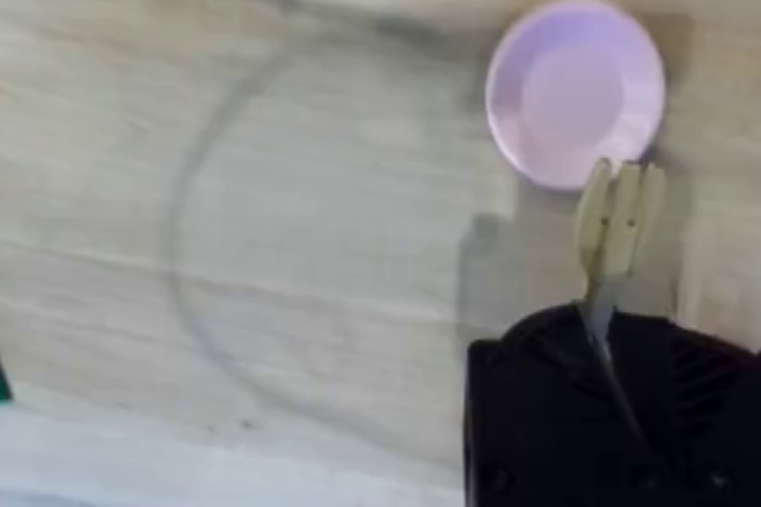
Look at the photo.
Operator: is the pink plate seen at (x=573, y=79) over 7.8 inches wide
(yes/no)
Robot: No
